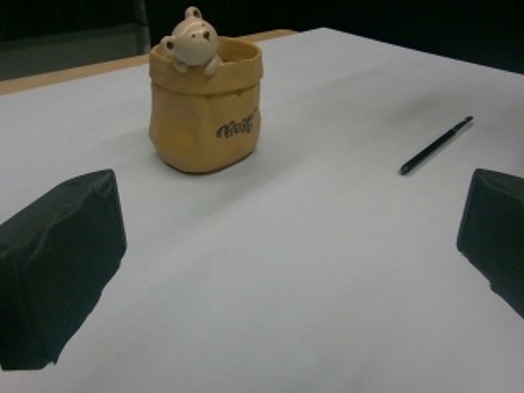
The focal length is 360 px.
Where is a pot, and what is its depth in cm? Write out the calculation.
Location: (203, 103)
Opposite edges: (151, 90), (259, 90)
Span in pixels = 259 - 151 = 108 px
True span ≈ 7.4 cm
Distance = focal length × true span / span in pixels = 360 × 7.4 / 108 = 24.7 cm
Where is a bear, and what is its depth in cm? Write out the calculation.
Location: (192, 40)
Opposite edges: (173, 63), (214, 30)
Span in pixels = √((214 - 173)² + (63 - 30)²) = 53 px
True span ≈ 3.1 cm
Distance = focal length × true span / span in pixels = 360 × 3.1 / 53 = 21.1 cm
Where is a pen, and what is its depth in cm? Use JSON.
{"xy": [436, 144], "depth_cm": 31.5}
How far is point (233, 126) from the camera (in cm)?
24.7
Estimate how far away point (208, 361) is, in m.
0.15
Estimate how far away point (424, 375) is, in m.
0.15
